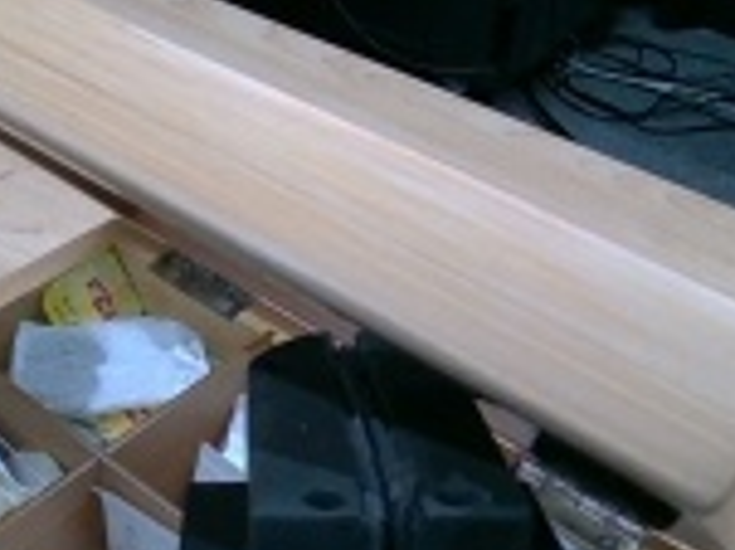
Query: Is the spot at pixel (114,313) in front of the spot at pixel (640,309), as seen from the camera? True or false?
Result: false
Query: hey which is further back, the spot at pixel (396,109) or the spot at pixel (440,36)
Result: the spot at pixel (440,36)
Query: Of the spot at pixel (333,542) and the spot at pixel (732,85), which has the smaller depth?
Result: the spot at pixel (333,542)
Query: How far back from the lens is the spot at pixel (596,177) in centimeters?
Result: about 55.6 cm
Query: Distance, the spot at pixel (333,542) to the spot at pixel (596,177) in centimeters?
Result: about 49.8 cm
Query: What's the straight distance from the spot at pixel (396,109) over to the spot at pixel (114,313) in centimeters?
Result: about 28.6 cm
